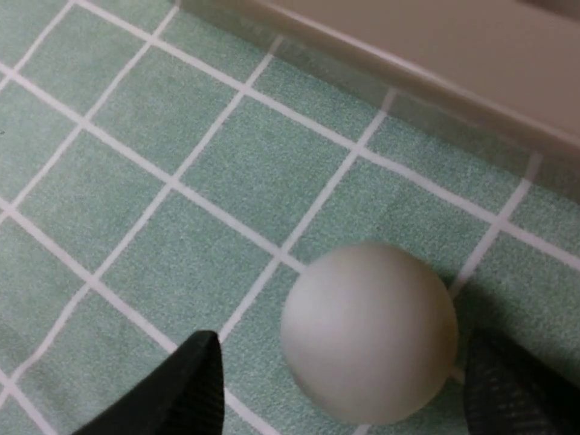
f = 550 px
- Is the spot at pixel (70, 302) or the spot at pixel (118, 28) the nearer one?
- The spot at pixel (70, 302)
- Give the depth of the spot at pixel (180, 76) relative to the camera. (in m) Roughly is fine.
- About 0.20 m
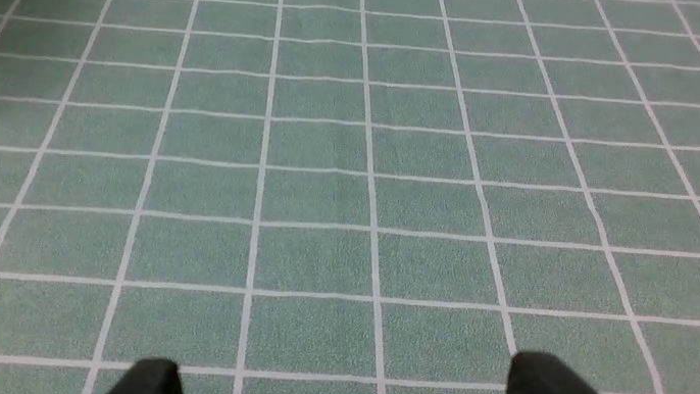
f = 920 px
- Is the spot at pixel (540, 160) or the spot at pixel (14, 342) the nearer one?
- The spot at pixel (14, 342)
- Give the depth of the spot at pixel (297, 192) relative to the camera. (in m) Roughly is fine.
- About 0.40 m
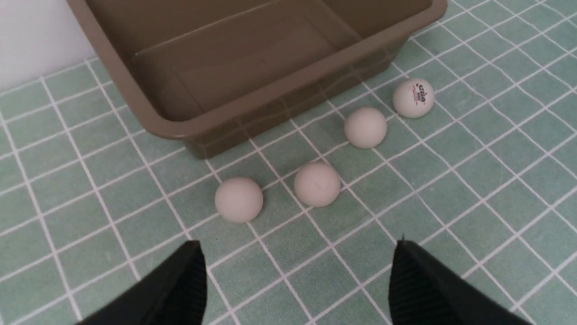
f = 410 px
- Is the spot at pixel (3, 254) or the spot at pixel (37, 150) the nearer one?
- The spot at pixel (3, 254)
- Give the depth of the spot at pixel (554, 170) relative to the camera. (in m) Roughly is fine.
- About 0.39 m
